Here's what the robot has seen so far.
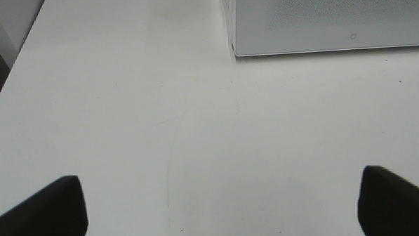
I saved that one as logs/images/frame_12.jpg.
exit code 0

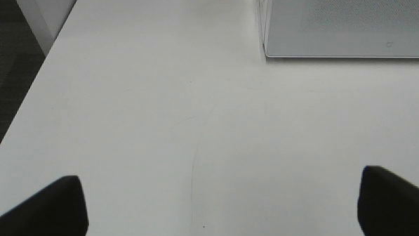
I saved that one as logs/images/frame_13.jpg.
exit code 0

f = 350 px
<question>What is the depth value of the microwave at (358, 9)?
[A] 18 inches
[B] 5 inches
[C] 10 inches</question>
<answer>[A] 18 inches</answer>
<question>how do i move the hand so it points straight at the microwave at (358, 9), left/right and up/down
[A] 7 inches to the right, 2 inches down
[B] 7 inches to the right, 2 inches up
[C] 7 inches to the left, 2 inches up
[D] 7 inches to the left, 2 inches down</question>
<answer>[B] 7 inches to the right, 2 inches up</answer>
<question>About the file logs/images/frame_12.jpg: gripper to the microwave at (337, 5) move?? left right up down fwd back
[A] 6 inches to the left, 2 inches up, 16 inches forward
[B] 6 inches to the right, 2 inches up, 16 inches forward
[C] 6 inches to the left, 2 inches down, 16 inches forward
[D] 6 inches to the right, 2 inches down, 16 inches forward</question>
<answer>[B] 6 inches to the right, 2 inches up, 16 inches forward</answer>
